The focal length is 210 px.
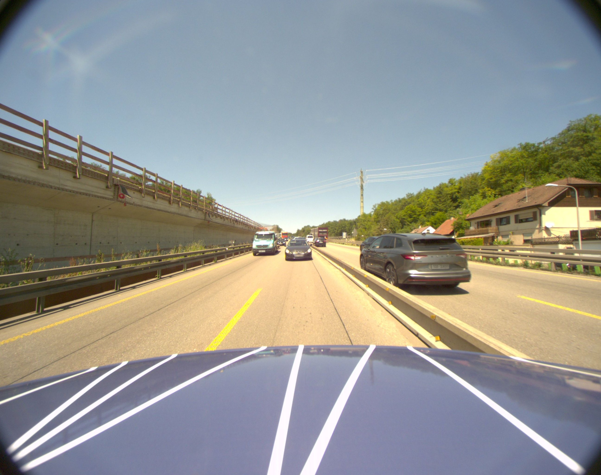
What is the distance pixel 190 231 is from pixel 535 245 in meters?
39.5

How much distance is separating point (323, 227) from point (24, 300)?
5165 cm

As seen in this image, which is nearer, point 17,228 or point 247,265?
point 17,228

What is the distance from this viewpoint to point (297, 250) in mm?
13757

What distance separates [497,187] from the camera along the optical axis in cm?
7298

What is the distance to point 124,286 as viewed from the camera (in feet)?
26.2

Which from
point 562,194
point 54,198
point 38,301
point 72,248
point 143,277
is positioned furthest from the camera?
point 562,194

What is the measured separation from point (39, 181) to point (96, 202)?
2.12m

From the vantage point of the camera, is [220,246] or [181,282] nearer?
[181,282]

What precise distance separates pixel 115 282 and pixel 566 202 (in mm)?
43654

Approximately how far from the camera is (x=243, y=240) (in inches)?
1580

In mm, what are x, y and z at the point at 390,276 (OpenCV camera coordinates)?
(2472, 1022, 5856)

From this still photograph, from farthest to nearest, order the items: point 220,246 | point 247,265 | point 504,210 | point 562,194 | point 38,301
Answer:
point 504,210, point 562,194, point 220,246, point 247,265, point 38,301

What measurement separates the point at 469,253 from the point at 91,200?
13.4m

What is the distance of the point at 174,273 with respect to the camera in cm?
1108

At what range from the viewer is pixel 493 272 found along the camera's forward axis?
11.8ft

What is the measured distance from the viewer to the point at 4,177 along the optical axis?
21.0 ft

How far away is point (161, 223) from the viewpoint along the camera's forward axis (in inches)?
601

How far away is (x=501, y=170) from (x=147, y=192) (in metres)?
103

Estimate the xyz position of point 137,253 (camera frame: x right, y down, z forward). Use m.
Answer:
(-8.65, 0.72, 11.13)

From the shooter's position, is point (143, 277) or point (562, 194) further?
point (562, 194)

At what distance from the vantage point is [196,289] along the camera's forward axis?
281 inches

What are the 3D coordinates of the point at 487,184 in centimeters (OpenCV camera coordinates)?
(6409, -1894, 7277)
